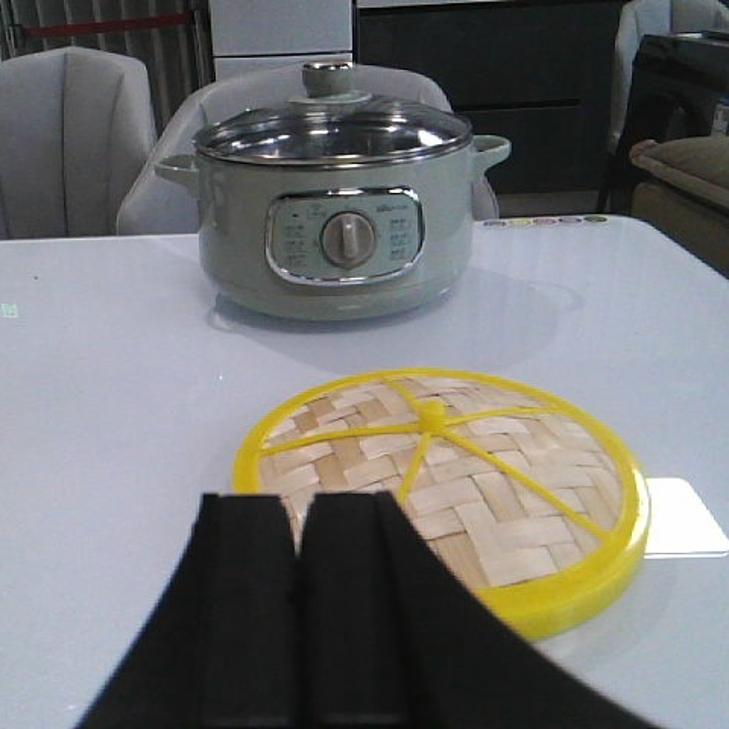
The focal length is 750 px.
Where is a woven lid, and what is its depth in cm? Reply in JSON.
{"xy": [526, 494], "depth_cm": 36.3}
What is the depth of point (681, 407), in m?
0.488
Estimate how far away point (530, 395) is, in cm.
46.2
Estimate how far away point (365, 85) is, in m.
0.981
